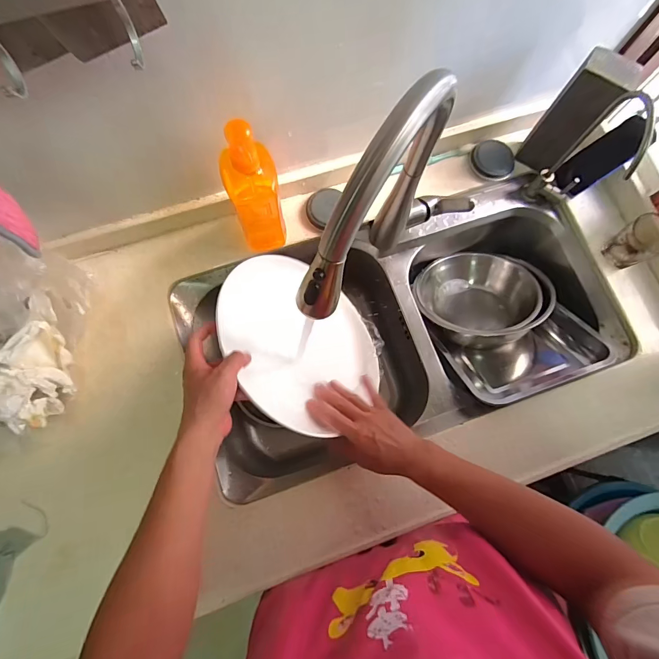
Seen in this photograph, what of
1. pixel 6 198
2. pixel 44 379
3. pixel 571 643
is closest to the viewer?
pixel 571 643

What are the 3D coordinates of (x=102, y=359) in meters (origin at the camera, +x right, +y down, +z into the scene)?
(-0.381, 0.050, 0.633)

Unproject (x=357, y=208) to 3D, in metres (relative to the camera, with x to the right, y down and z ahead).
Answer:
(0.024, -0.102, 0.319)

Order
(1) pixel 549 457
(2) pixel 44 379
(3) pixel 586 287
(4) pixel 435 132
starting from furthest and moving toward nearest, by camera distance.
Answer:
(3) pixel 586 287, (1) pixel 549 457, (2) pixel 44 379, (4) pixel 435 132

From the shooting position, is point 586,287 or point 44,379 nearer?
point 44,379

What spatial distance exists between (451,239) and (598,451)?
502mm

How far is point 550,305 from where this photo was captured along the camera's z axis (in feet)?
2.293

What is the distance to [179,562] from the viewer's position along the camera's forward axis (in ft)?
1.202

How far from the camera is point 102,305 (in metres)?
0.620

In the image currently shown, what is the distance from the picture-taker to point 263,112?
2.094 ft

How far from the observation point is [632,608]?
289 mm

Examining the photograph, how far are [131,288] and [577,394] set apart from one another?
2.527 feet

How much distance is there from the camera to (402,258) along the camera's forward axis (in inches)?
28.46

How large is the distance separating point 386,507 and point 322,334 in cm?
29.8

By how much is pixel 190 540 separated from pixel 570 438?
596 millimetres

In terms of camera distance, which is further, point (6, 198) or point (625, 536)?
point (625, 536)

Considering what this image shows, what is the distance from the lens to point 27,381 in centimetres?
53.1

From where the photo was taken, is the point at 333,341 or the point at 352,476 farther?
the point at 333,341

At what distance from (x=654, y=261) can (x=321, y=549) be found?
758mm

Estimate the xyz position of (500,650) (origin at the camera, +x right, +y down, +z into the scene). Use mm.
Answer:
(112, 209, 246)

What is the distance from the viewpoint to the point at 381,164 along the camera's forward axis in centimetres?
30.3

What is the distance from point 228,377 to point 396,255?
16.93 inches

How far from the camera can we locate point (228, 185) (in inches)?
20.20
